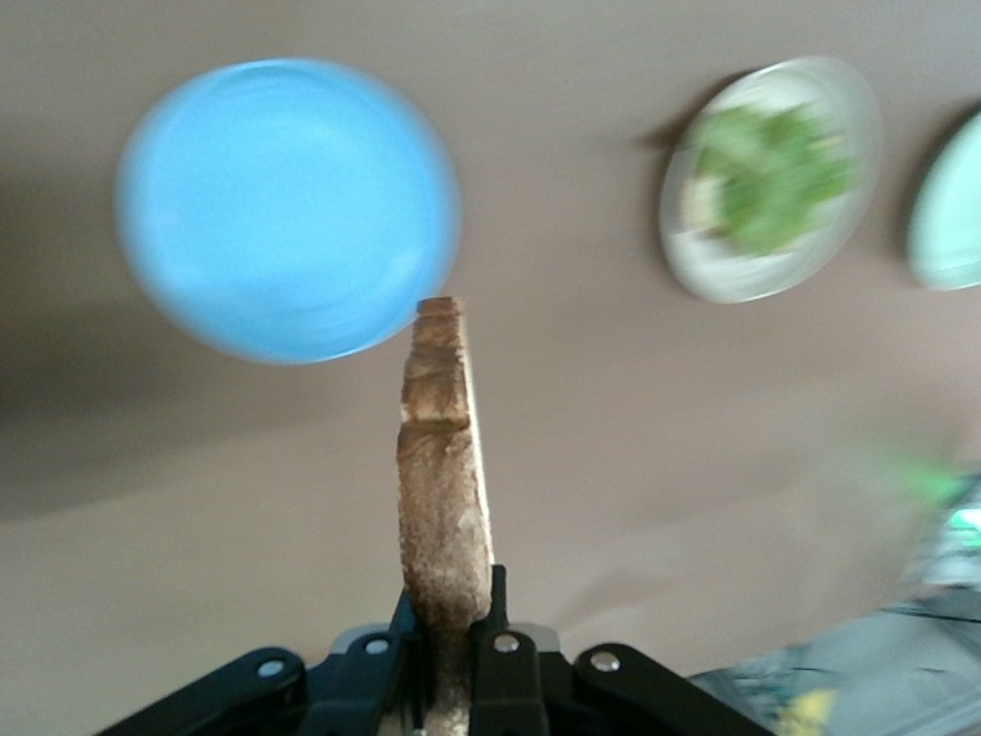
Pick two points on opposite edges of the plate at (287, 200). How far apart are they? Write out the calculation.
Actual size ≈ 20.0 cm
Opposite edges: (287, 59), (287, 362)
Size in the image = 362 − 59 = 303 px
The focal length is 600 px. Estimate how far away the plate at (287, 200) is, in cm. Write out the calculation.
Distance from the camera = focal length × actual size ÷ size in the image = 600 × 20.0 ÷ 303 = 39.6 cm
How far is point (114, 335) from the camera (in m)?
0.41
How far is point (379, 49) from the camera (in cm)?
38.5
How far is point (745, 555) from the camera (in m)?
0.77
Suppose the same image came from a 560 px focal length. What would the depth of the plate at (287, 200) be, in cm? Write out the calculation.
Distance from the camera = focal length × actual size ÷ size in the image = 560 × 20.0 ÷ 303 = 37.0 cm
